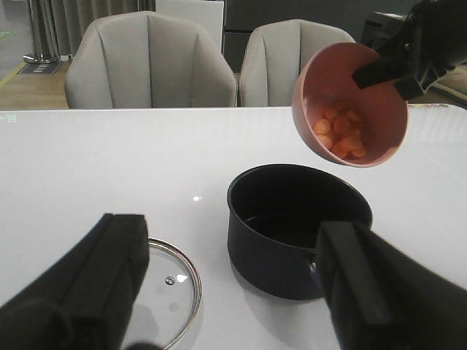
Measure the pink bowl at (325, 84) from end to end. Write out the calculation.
Real size ≈ 12.7 cm
Edges: (316, 54), (378, 163)
Size in the image = √((378 - 316)² + (163 - 54)²) = 125 px
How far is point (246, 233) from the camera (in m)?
0.38
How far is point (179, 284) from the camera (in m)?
0.42
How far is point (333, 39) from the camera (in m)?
1.21
